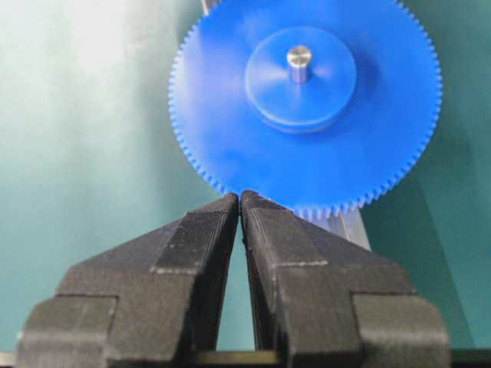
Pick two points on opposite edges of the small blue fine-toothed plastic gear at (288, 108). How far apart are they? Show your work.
True span ≈ 14.5 cm
Edge pixels: (169, 108), (439, 108)
Span in the image = 439 - 169 = 270 px
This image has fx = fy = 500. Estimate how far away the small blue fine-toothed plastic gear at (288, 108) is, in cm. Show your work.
Distance = focal length * true span / span in the image = 500 * 14.5 / 270 = 26.9 cm
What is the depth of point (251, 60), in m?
0.271
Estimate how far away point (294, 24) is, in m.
0.282
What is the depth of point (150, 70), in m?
0.346
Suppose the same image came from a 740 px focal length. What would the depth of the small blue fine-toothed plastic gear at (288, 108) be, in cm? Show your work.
Distance = focal length * true span / span in the image = 740 * 14.5 / 270 = 39.7 cm
